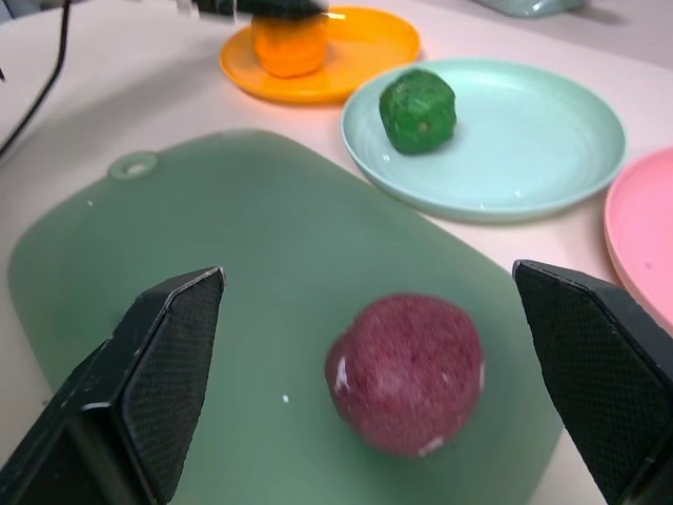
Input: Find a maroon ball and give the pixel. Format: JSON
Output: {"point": [407, 370]}
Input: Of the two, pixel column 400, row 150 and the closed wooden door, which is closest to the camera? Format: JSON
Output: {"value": null}
